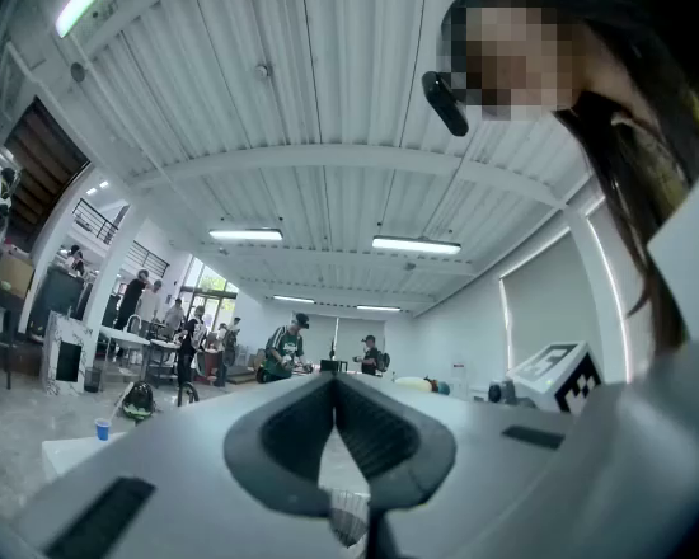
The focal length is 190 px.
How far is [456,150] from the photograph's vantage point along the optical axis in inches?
57.25

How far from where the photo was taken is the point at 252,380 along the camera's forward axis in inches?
181.43

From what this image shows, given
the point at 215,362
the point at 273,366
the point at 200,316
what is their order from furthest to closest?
the point at 215,362 > the point at 200,316 > the point at 273,366

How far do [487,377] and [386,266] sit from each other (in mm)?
2549

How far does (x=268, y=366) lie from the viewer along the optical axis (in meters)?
2.322

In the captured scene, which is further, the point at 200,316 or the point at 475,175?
the point at 200,316

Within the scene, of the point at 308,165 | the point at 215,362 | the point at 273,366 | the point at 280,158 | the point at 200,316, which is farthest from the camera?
the point at 215,362

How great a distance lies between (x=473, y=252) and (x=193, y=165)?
161.97 inches

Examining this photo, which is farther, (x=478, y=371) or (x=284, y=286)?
(x=284, y=286)

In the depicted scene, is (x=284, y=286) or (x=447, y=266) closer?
(x=447, y=266)

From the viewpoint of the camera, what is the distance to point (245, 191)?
6.724 feet

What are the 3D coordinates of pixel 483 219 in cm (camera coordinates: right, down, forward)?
(179.3, -79.3, 223.1)

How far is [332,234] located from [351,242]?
336 mm

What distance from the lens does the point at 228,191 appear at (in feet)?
6.665

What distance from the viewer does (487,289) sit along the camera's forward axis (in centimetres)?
317.7

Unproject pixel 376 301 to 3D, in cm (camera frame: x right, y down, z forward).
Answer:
(64.4, 52.3, 446.3)

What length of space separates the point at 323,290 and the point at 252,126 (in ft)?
11.634

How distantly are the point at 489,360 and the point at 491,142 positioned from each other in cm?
309.9

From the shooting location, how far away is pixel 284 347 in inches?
95.29

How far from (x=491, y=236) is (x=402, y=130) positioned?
2.141 m

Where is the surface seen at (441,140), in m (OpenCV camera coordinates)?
(0.832, -1.217, 1.391)

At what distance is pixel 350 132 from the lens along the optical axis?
141.8 cm

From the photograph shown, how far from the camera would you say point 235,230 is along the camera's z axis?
229.9 cm
